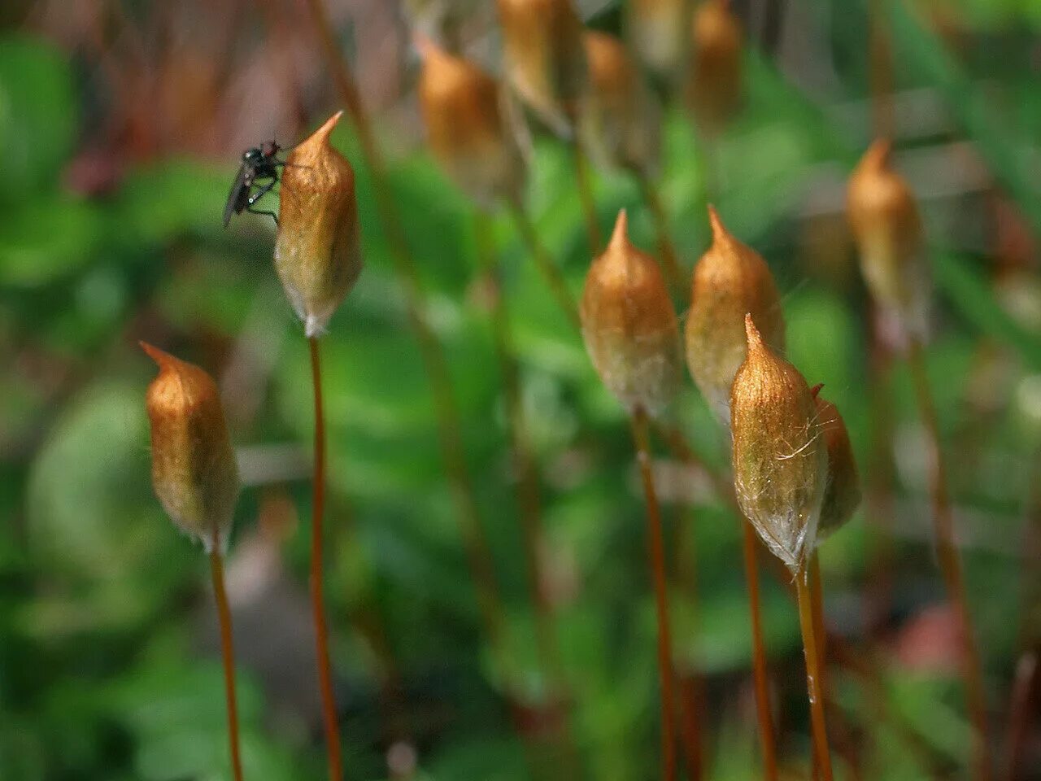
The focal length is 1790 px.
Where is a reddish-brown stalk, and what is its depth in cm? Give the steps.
Pixel: (524, 482)
Edges: (479, 211), (575, 770)
Size in pixels = √((575 - 479)² + (770 - 211)²) = 567 px
Physical size ≈ 2.4 cm
Depth = focal length · physical size / size in pixels = 1790 · 2.4 / 567 = 7.6 cm
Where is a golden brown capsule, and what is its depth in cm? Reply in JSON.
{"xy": [777, 452], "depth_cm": 4.9}
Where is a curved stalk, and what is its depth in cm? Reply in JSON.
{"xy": [545, 263], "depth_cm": 7.1}
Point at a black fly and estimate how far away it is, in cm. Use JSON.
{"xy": [254, 181], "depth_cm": 6.0}
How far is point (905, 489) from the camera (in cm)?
9.7
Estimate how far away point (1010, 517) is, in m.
0.092
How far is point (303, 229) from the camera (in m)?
0.052
